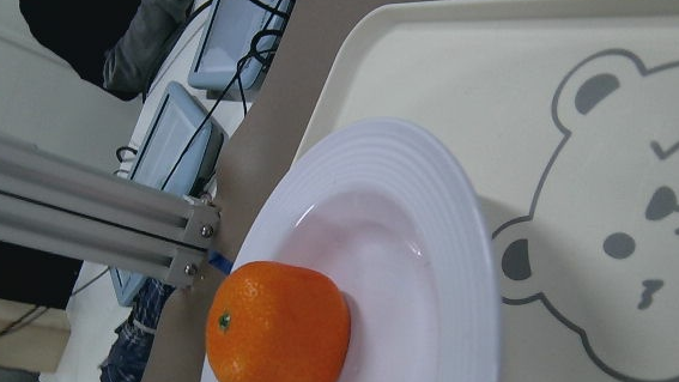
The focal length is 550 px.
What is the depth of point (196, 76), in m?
0.805
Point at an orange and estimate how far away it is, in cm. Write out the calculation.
Pixel: (279, 331)
Edge pixels: (207, 322), (347, 345)
Span in pixels = sqrt((347 - 207)**2 + (345 - 322)**2) = 142 px
Real span ~ 6.4 cm
Distance from the camera = focal length * real span / span in pixels = 550 * 6.4 / 142 = 24.8 cm
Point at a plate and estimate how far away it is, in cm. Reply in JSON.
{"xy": [424, 323], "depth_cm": 21.9}
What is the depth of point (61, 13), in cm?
114.7
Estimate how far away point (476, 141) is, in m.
0.251
